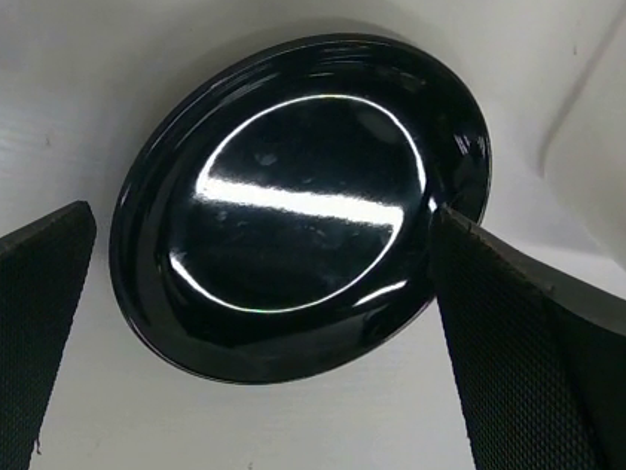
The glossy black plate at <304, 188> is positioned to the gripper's right.
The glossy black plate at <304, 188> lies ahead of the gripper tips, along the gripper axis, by 46 mm.
